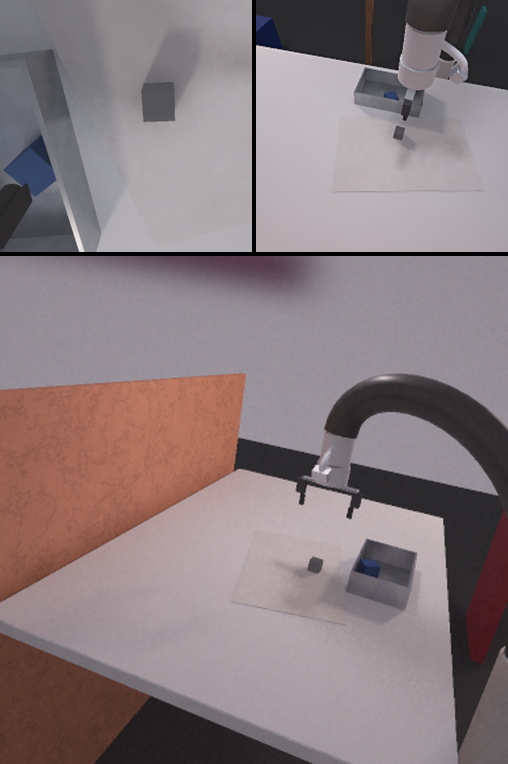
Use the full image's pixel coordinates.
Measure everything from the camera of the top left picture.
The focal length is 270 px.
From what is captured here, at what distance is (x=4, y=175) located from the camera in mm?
317

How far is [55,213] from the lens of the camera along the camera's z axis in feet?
1.08

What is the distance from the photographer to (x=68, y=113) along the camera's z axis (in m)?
0.28

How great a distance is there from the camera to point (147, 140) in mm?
279

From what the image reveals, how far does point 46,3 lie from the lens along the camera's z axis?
0.24 metres

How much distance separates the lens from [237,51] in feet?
0.76

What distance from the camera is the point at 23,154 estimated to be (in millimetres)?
257

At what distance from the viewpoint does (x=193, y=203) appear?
30.2cm
